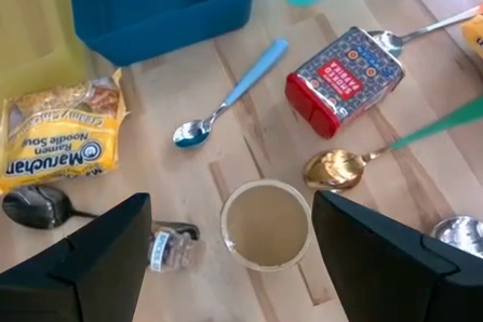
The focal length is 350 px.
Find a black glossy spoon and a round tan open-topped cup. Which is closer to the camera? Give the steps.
Black glossy spoon: pixel (39, 206), depth ≈ 34.7 cm
Round tan open-topped cup: pixel (265, 224), depth ≈ 22.6 cm
Depths: 22.6 < 34.7
Answer: round tan open-topped cup
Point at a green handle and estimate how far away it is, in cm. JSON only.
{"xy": [403, 142], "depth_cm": 32.7}
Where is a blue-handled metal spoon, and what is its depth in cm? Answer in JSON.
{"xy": [255, 72], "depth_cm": 36.2}
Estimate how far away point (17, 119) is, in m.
0.36
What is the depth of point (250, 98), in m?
0.37
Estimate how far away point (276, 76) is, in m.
0.37
